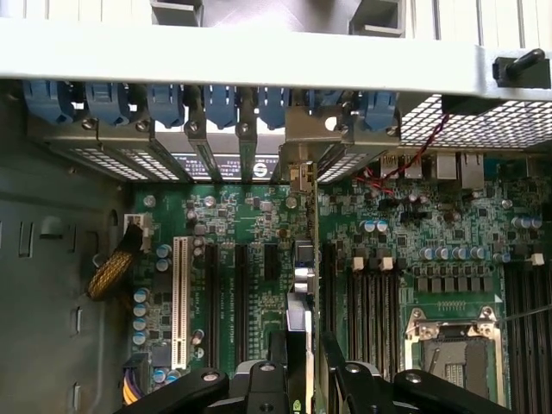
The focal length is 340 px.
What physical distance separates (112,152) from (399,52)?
120 mm

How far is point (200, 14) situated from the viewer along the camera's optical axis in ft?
0.859

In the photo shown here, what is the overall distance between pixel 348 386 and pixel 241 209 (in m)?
0.170

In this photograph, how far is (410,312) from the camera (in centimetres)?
24.8

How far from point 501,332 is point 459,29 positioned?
0.852 feet

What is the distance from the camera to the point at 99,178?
0.644ft

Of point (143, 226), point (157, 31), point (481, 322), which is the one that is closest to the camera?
point (157, 31)

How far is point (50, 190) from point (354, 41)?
138 millimetres

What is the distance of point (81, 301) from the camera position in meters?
0.177

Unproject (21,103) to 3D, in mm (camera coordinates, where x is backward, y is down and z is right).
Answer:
(-125, -40, -95)

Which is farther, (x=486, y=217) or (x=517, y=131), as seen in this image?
(x=486, y=217)

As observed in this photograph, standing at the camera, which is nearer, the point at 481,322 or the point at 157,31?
the point at 157,31

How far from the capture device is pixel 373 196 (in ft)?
0.831

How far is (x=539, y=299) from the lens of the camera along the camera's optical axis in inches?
10.10

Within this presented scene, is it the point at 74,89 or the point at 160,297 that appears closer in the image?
the point at 74,89

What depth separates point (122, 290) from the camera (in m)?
0.225

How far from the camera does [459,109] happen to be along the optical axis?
0.121m

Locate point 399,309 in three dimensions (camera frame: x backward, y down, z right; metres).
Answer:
(-0.248, 0.072, 0.091)

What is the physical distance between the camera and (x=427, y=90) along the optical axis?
101mm

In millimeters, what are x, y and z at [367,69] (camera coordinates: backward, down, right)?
(-99, -41, 27)

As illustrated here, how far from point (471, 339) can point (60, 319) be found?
267 mm

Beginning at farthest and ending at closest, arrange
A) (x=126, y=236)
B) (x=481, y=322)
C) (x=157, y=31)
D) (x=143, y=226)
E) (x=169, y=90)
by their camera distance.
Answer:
(x=481, y=322)
(x=143, y=226)
(x=126, y=236)
(x=169, y=90)
(x=157, y=31)

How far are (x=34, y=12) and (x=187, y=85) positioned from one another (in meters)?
0.234
